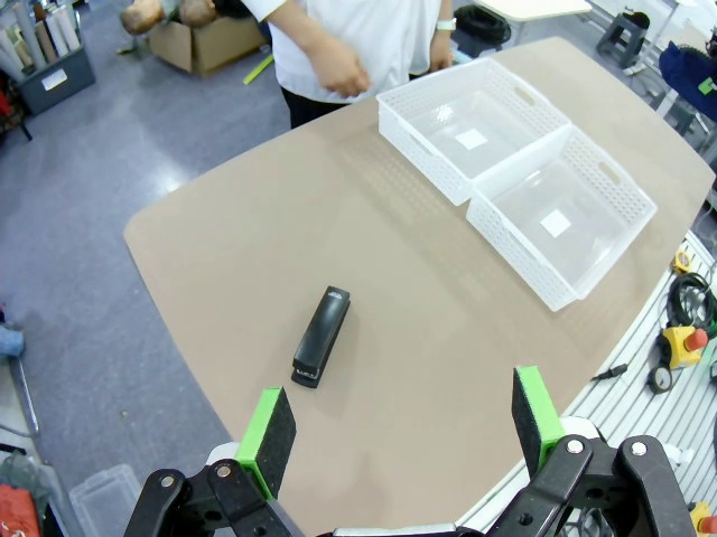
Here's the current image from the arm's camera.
Query: Find the distance between the larger basket @ (525, 269) and the camera.
Result: about 0.532 metres
Query: Find the distance between the stapler @ (323, 336) and the camera.
Result: about 0.445 metres
Query: Find the distance between the spot at pixel (76, 290) and the camera.
Result: about 1.433 metres
Query: Find the distance between the spot at pixel (207, 347) and the camera.
Result: about 0.475 metres
Query: Find the distance between the spot at pixel (323, 41) and the camera.
Result: about 0.635 metres
